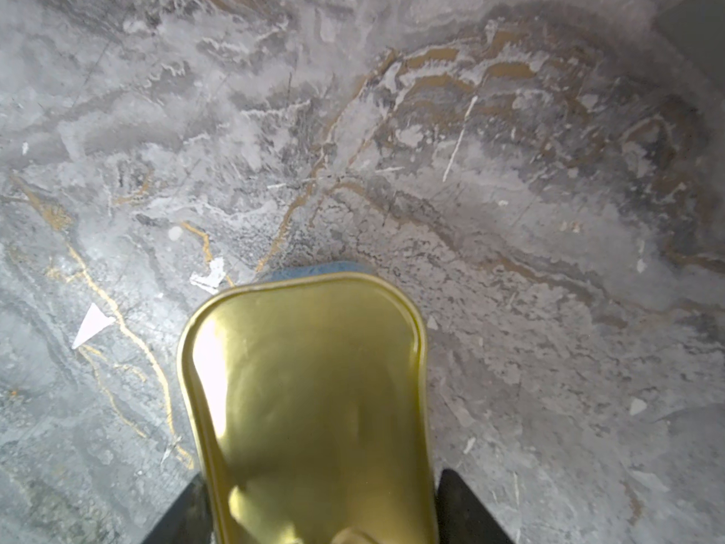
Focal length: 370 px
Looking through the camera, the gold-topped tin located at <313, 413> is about 83mm away.
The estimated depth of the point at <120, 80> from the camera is 117mm.
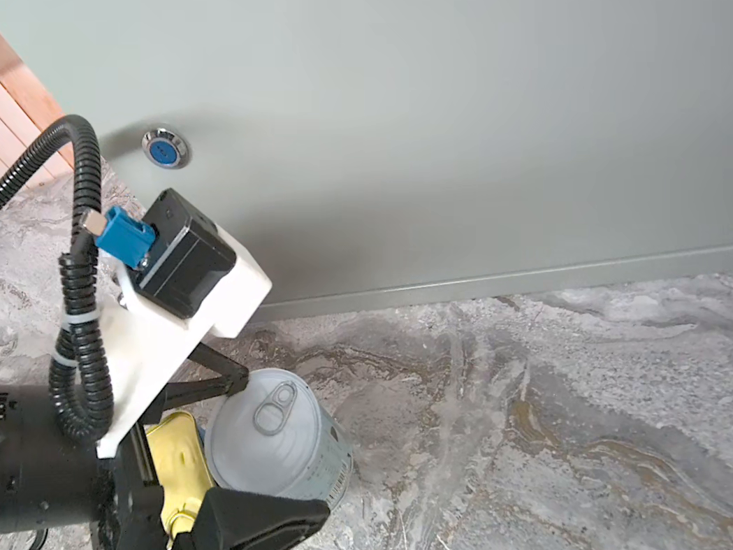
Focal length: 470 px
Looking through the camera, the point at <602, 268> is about 324mm away.
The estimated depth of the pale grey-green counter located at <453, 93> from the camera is 232mm.
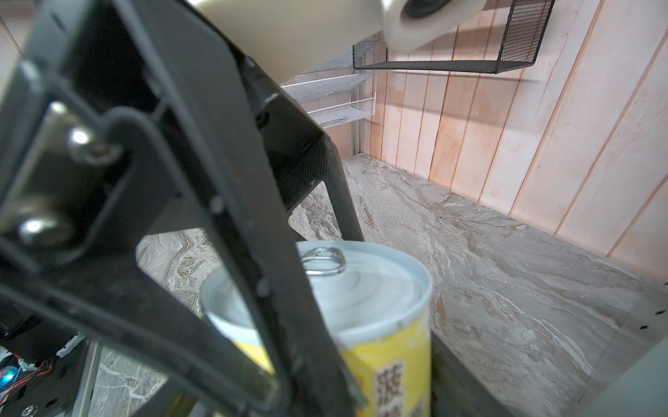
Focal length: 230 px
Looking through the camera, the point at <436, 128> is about 590mm away.
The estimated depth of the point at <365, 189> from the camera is 605mm.
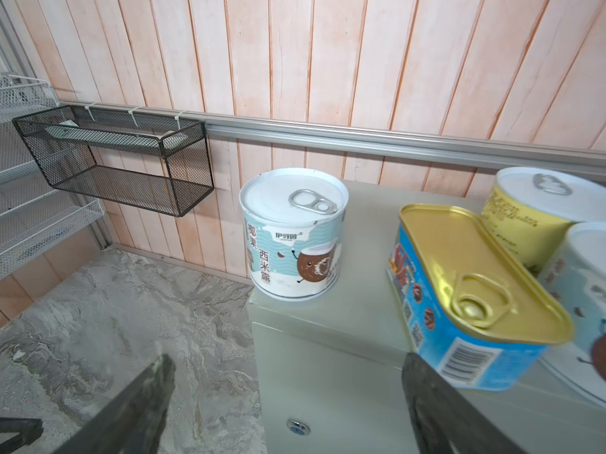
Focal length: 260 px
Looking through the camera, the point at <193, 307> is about 589mm away.
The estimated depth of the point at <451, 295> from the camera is 131mm.
